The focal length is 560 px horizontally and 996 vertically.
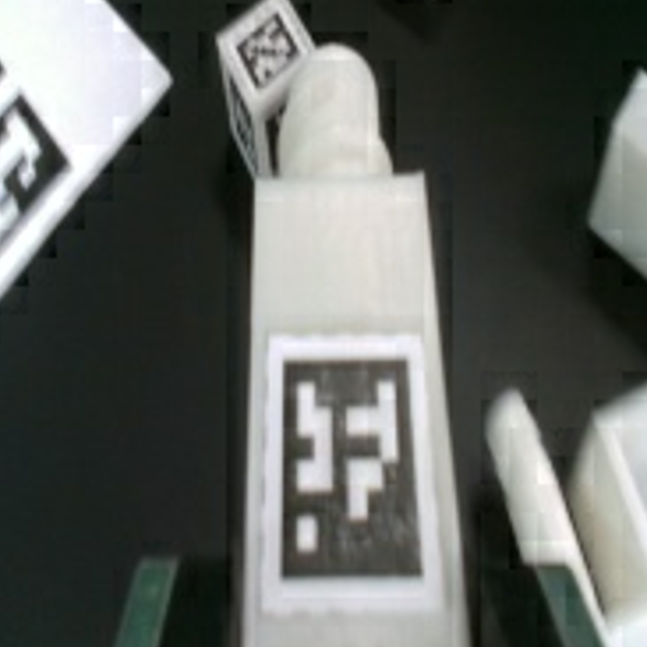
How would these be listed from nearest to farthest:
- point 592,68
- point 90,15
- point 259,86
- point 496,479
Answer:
point 496,479 → point 259,86 → point 592,68 → point 90,15

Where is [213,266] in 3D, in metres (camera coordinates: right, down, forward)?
(-0.044, -0.013, 0.224)

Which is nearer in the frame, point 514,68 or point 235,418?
point 235,418

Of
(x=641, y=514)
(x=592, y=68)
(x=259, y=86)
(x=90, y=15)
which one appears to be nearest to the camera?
(x=641, y=514)

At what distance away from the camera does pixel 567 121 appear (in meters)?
0.234

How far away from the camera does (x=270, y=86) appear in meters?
0.213

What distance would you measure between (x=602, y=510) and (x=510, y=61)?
0.125 m

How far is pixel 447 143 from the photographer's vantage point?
236 mm

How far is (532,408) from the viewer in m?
0.193

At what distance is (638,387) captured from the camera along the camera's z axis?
0.192 m

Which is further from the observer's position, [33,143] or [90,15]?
[90,15]

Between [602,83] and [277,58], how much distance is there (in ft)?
0.454

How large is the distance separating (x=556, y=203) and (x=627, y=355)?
0.141 feet

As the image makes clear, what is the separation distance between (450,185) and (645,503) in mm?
95

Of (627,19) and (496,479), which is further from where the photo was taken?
(627,19)

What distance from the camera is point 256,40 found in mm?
222

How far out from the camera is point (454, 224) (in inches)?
8.72

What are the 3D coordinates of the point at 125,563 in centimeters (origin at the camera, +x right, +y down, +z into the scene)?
(-6.6, 4.5, 18.6)

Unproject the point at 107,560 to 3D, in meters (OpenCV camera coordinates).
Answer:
(-0.072, 0.044, 0.186)

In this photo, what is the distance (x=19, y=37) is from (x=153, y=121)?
8.8cm

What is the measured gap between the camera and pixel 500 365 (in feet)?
0.653

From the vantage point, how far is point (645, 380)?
193mm

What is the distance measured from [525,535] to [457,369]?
0.044m
